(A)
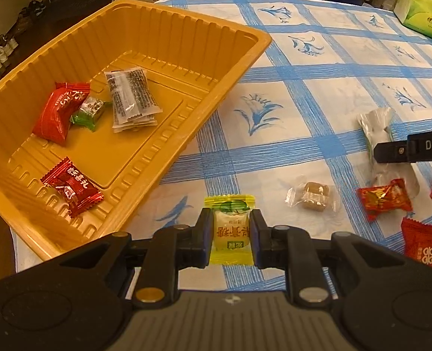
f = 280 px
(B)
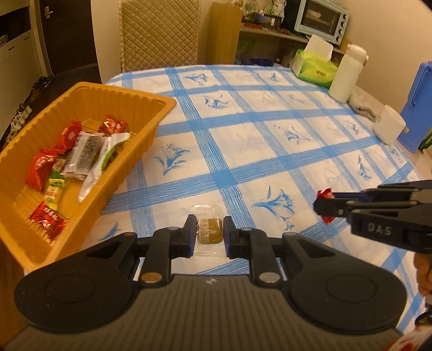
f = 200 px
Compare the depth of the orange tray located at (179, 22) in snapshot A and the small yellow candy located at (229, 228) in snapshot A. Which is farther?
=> orange tray
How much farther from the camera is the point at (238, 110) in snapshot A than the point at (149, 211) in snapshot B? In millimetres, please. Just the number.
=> 54
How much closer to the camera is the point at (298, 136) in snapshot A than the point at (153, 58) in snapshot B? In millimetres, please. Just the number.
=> 676
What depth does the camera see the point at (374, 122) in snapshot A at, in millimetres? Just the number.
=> 255
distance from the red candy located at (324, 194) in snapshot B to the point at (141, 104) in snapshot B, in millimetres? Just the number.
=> 270
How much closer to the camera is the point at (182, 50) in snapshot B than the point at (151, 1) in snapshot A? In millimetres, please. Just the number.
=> 155
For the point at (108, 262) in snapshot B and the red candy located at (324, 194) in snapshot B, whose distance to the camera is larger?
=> red candy located at (324, 194) in snapshot B
